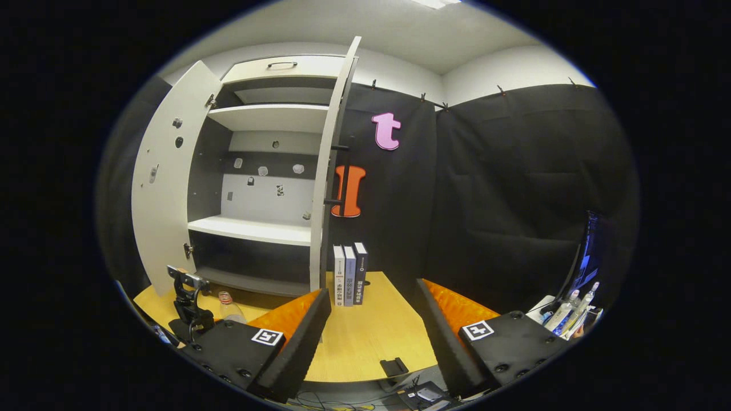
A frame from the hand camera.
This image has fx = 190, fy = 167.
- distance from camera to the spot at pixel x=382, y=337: 43.6 centimetres
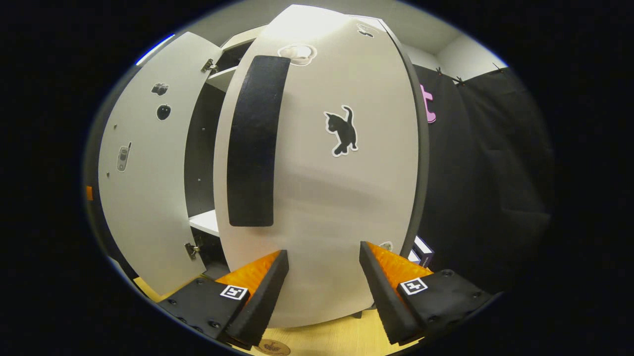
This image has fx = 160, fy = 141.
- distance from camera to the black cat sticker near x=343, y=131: 16.3 centimetres
